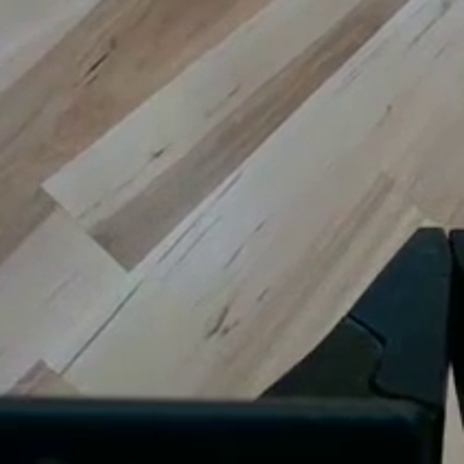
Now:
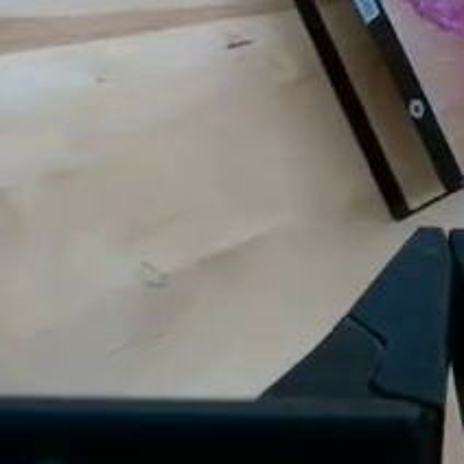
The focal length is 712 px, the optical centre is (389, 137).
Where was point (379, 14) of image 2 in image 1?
out of view
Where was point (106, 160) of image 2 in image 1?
out of view
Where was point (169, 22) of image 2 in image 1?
out of view
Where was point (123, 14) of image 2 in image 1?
out of view
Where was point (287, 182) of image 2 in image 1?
out of view
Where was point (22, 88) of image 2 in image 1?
out of view
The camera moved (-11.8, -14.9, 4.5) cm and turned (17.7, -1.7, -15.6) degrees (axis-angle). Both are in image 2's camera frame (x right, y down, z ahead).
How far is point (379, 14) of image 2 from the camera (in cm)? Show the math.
Same point in image 1: out of view, so can't triangulate
Depth by eye ≈ 29.3 cm
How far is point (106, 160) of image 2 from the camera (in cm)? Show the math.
Same point in image 1: out of view, so can't triangulate
Depth by eye ≈ 23.9 cm
